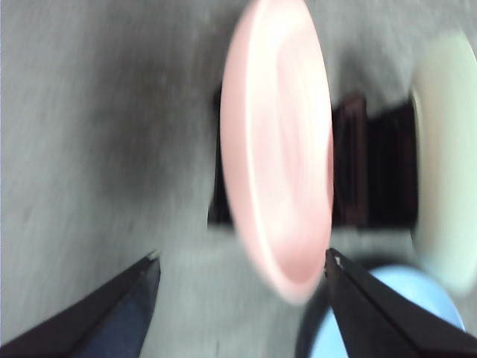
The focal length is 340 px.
What is the depth gap between the gripper fingertips and the pink plate located at (277,142), along the approach direction only?
A. 99 mm B. 67 mm C. 45 mm D. 146 mm
D.
How far do the fingertips need to slide left or right to match up with the pink plate located at (277,142)?
A. 25 mm left B. 25 mm right
B.
Vertically, in the tool's frame, how far is it from the tool tip's line to the pink plate located at (277,142), in millimetres?
7 mm up
